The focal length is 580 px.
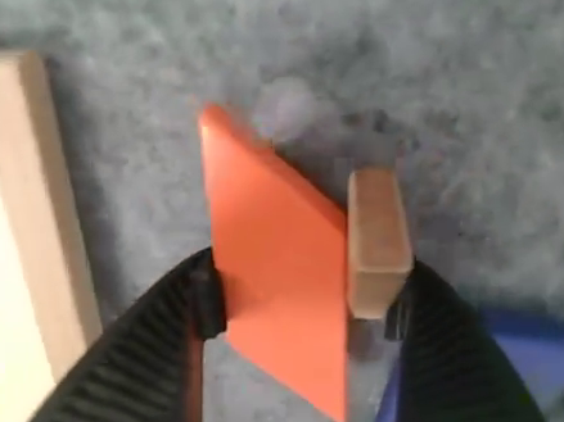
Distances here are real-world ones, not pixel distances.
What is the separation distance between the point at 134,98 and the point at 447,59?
0.06 metres

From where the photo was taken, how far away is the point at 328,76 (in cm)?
10.6

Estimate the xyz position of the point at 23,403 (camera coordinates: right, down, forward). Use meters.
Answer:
(-0.063, 0.047, 0.150)

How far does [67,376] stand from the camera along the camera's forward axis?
9.1 cm

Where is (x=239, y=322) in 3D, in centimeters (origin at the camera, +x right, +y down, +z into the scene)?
(-0.9, 2.3, 12.2)

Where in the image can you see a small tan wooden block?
[378, 236]

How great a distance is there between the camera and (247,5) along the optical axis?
0.10 meters

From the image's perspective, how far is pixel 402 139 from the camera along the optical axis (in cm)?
11.1

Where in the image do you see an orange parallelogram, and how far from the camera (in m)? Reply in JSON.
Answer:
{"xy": [282, 281], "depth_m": 0.114}

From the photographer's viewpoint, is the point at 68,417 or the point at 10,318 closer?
the point at 68,417

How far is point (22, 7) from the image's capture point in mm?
104

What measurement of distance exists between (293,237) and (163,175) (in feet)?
0.10

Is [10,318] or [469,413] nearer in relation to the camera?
[469,413]

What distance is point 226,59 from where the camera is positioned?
0.11 metres

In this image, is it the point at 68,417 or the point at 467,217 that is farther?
the point at 467,217

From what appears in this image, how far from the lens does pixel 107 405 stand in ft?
0.29

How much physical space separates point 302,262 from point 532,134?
0.164 ft

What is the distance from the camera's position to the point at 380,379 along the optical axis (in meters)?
0.14

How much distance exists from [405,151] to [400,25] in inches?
0.97
